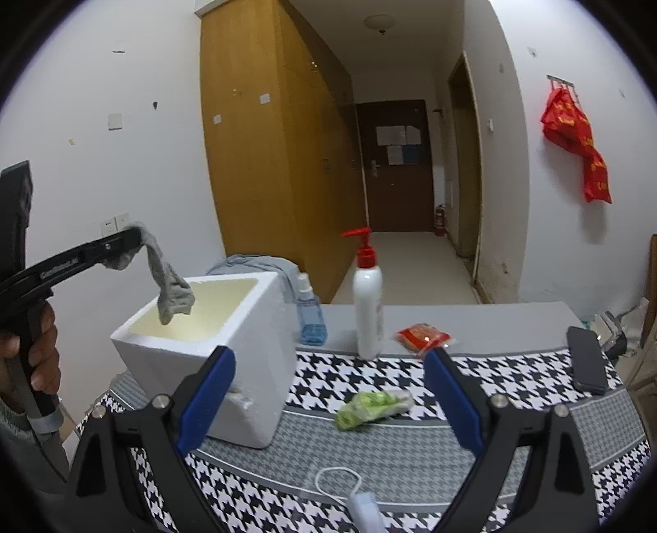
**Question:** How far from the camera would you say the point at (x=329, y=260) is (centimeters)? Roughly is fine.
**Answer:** Its depth is about 202 cm.

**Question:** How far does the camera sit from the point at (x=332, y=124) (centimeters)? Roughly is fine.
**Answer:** Roughly 205 cm from the viewpoint.

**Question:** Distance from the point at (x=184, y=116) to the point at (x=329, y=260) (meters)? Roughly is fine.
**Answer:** That's roughly 1.53 m.

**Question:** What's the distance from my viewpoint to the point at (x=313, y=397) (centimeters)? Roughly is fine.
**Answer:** Around 32 cm.

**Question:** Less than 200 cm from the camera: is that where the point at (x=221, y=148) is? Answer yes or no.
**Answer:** Yes

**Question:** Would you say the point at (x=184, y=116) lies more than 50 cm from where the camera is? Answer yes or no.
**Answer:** Yes

